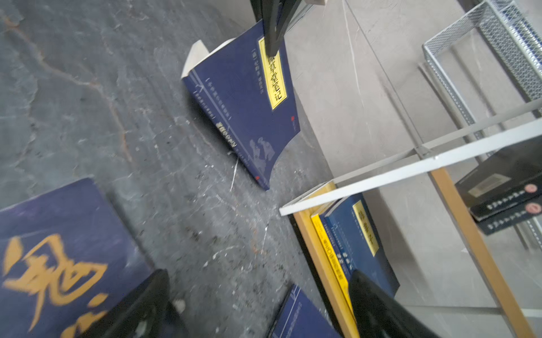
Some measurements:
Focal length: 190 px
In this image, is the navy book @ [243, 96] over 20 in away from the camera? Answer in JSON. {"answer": false}
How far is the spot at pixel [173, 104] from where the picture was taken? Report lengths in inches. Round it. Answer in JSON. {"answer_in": 10}
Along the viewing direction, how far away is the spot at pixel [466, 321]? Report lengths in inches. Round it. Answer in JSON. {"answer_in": 17}
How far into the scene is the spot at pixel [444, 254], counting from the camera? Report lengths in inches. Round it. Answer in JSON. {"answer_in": 18}
